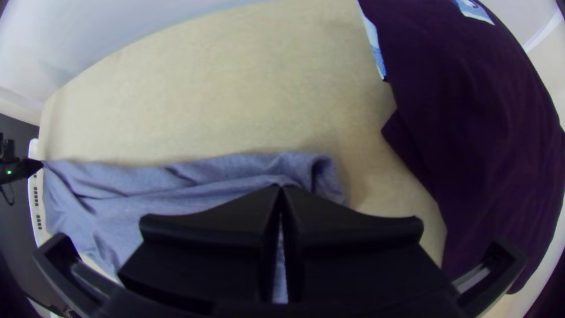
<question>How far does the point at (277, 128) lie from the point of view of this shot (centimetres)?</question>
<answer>14.6 cm</answer>
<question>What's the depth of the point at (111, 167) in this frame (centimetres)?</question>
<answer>16.2 cm</answer>
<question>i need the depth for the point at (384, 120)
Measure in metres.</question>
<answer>0.135 m</answer>
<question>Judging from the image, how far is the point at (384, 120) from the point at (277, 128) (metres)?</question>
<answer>0.079 m</answer>
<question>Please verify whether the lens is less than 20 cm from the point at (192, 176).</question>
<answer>Yes</answer>
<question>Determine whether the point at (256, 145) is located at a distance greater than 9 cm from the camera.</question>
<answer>Yes</answer>
